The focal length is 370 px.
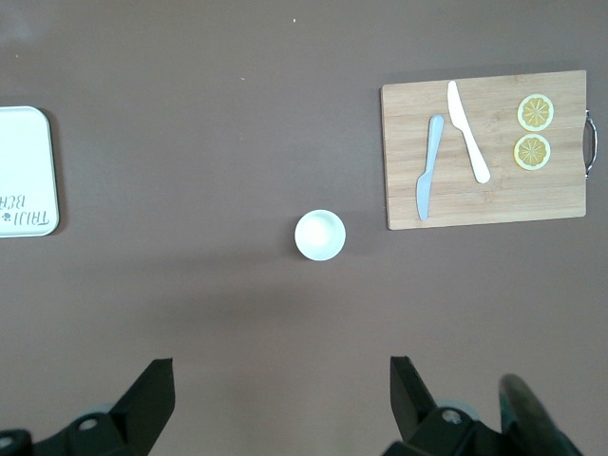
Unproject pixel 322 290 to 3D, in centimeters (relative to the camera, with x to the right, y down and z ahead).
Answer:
(2.9, 10.6, 64.5)

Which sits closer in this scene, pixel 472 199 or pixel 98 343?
pixel 472 199

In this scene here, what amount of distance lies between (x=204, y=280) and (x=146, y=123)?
0.942 ft

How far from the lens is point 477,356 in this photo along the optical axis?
65.1 centimetres

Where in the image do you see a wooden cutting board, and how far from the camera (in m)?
(484, 152), 0.608 m

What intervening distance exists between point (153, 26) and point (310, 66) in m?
0.271

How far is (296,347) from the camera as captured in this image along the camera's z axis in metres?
0.655

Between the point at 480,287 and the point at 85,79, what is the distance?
2.518ft

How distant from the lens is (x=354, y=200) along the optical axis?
63.1cm

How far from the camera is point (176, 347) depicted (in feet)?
2.162

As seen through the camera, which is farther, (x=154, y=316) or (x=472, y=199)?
(x=154, y=316)

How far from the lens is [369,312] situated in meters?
0.647

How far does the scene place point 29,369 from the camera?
2.190ft

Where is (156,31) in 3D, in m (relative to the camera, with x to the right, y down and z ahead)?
(-0.251, -0.332, 0.611)

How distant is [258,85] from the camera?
61.6 cm

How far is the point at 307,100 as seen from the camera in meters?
0.617

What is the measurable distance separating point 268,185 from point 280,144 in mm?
72
